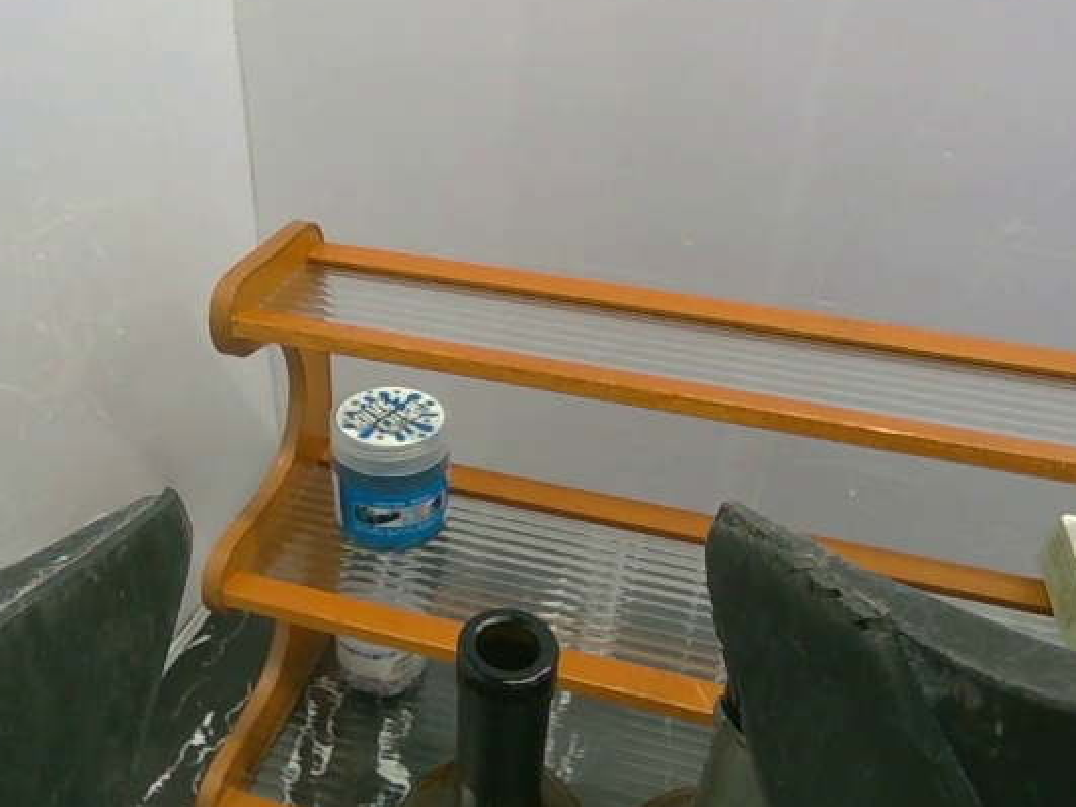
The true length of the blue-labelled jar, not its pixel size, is 8.7 cm.
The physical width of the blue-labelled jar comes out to 5.9 cm.
